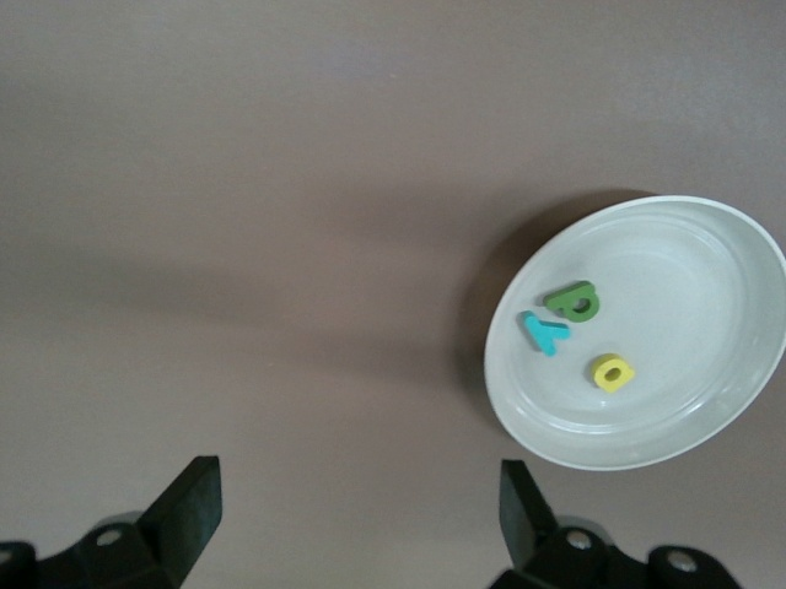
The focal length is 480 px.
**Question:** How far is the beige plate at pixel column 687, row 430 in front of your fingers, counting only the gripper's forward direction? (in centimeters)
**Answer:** Approximately 16.7 centimeters.

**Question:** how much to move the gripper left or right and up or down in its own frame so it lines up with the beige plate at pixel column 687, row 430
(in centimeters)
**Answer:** 22.2 centimeters right, 5.6 centimeters down.

